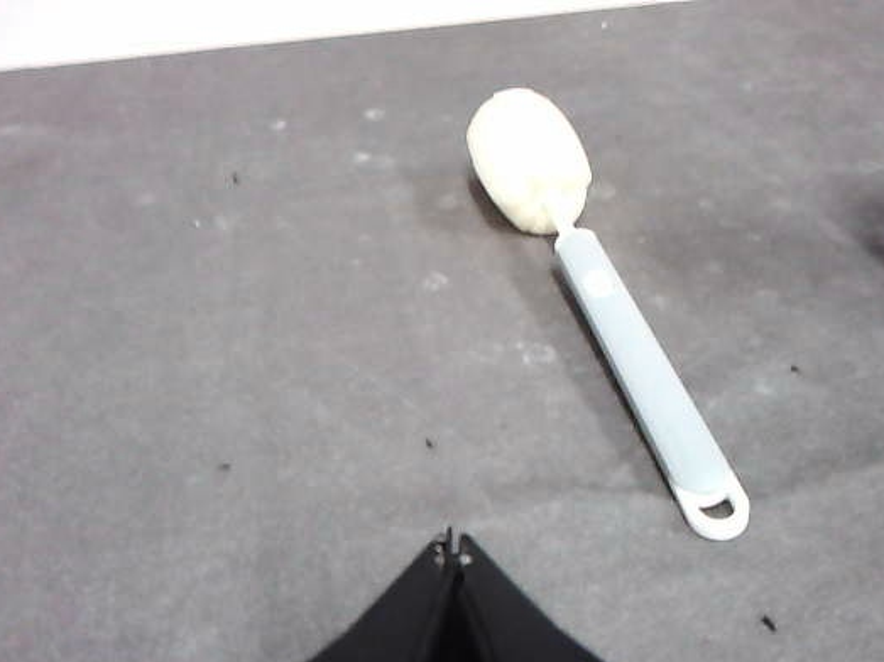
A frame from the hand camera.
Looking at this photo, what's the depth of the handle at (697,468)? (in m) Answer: 0.248 m
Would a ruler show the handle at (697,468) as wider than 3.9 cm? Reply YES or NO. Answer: NO
